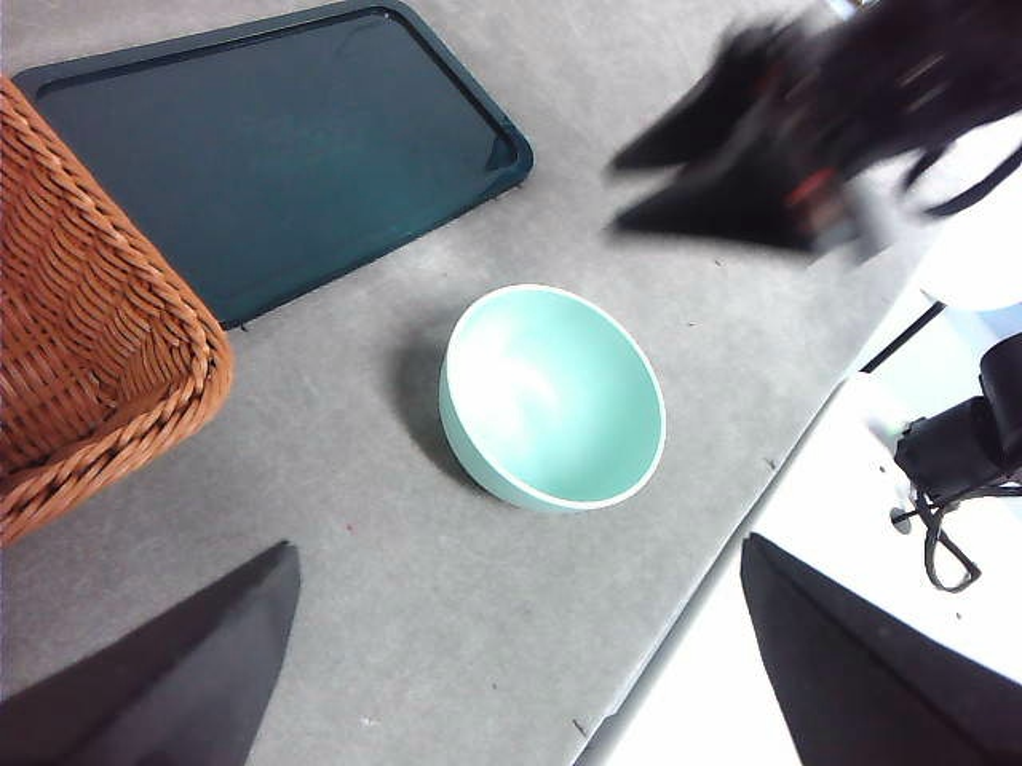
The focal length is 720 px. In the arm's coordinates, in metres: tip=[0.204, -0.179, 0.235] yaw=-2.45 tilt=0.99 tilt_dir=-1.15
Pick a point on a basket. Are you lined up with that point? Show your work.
Basket: pixel (80, 335)
Where the gripper would land if lowered vertically: (320, 735)
Offset right in the picture: about -0.124 m
Offset up in the picture: about 0.139 m
Picture right, in the arm's axes = (cos(yaw), sin(yaw)) = (cos(-2.45), sin(-2.45)) = (-0.770, -0.638)
Picture up, in the arm's axes = (-sin(yaw), cos(yaw)) = (0.638, -0.770)
Move = offset right * picture right + offset up * picture up = -0.124 * (-0.770, -0.638) + 0.139 * (0.638, -0.770) = (0.184, -0.028) m
Goal = tip + move = (0.204, -0.179) + (0.184, -0.028) = (0.388, -0.207) m
Length of the move = sqrt(0.184^2 + (-0.028)^2) = 0.186 m
Lined up (within 0.02 m)? 0.186 >= 0.02, so no
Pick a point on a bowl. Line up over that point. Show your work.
Bowl: pixel (551, 396)
Where the gripper would land if lowered vertically: (320, 735)
Offset right in the picture: about 0.104 m
Offset up in the picture: about 0.184 m
Picture right, in the arm's axes = (cos(yaw), sin(yaw)) = (cos(-2.45), sin(-2.45)) = (-0.770, -0.638)
Picture up, in the arm's axes = (-sin(yaw), cos(yaw)) = (0.638, -0.770)
Move = offset right * picture right + offset up * picture up = 0.104 * (-0.770, -0.638) + 0.184 * (0.638, -0.770) = (0.037, -0.208) m
Goal = tip + move = (0.204, -0.179) + (0.037, -0.208) = (0.241, -0.387) m
Length of the move = sqrt(0.037^2 + (-0.208)^2) = 0.211 m
Lined up before the move (within 0.02 m)? 0.211 >= 0.02, so no
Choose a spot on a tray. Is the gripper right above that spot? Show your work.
Tray: pixel (272, 144)
Where the gripper would land if lowered vertically: (320, 735)
Offset right in the picture: about -0.075 m
Offset up in the picture: about 0.294 m
Picture right, in the arm's axes = (cos(yaw), sin(yaw)) = (cos(-2.45), sin(-2.45)) = (-0.770, -0.638)
Picture up, in the arm's axes = (-sin(yaw), cos(yaw)) = (0.638, -0.770)
Move = offset right * picture right + offset up * picture up = -0.075 * (-0.770, -0.638) + 0.294 * (0.638, -0.770) = (0.245, -0.179) m
Goal = tip + move = (0.204, -0.179) + (0.245, -0.179) = (0.449, -0.358) m
Length of the move = sqrt(0.245^2 + (-0.179)^2) = 0.303 m
Lined up (within 0.02 m)? 0.303 >= 0.02, so no
